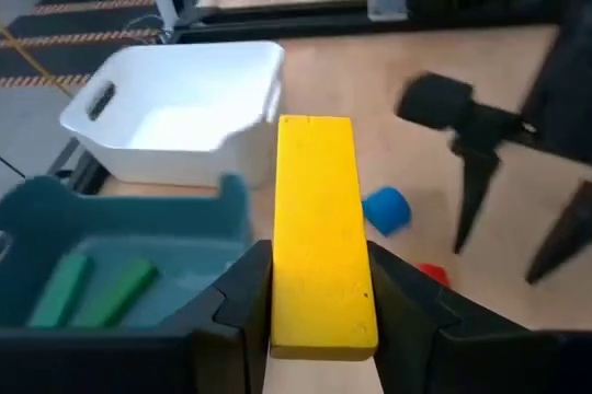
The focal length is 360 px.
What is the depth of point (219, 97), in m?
0.42
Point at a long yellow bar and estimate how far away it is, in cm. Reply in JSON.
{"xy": [318, 231], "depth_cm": 9.5}
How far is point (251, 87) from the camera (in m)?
0.40
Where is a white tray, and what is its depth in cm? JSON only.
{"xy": [182, 109], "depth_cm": 44.2}
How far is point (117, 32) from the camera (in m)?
2.65
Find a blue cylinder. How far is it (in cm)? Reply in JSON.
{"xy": [386, 208], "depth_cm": 29.3}
